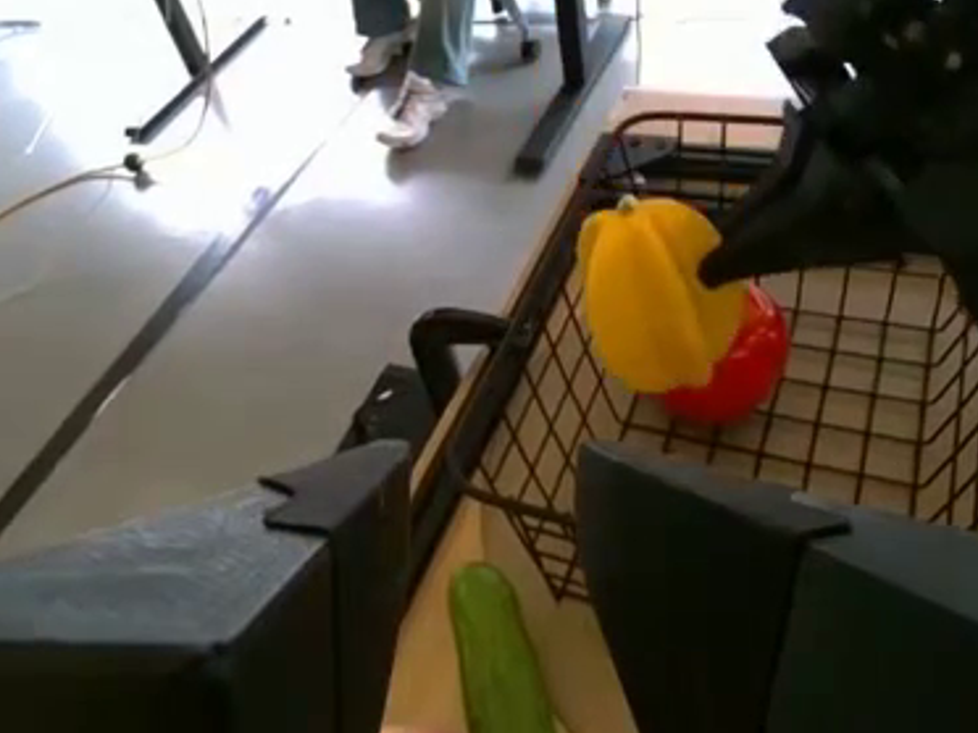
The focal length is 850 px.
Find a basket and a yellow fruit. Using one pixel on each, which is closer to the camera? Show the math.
Basket: at (905, 426), depth ≈ 46.7 cm
Yellow fruit: at (661, 321), depth ≈ 38.9 cm
Comparison: 38.9 < 46.7
Answer: yellow fruit
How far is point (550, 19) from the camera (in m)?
2.592
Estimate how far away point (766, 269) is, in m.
0.375
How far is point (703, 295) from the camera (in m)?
0.389
